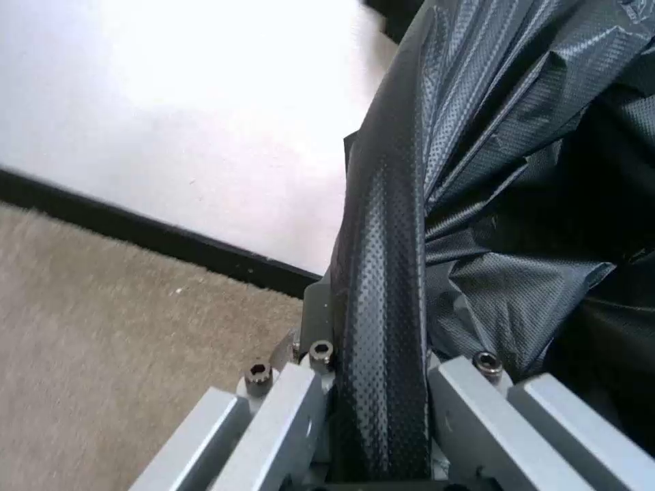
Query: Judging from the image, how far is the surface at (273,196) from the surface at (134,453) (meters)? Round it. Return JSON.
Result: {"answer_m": 0.32}
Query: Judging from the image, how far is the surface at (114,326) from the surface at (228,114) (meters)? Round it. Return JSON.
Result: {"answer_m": 0.28}
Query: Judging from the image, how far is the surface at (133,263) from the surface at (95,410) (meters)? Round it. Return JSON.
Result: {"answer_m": 0.18}
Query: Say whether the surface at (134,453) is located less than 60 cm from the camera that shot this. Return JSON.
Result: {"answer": true}
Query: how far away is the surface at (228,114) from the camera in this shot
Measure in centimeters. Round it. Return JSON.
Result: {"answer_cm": 45}
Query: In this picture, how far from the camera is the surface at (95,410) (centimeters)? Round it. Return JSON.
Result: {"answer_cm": 42}
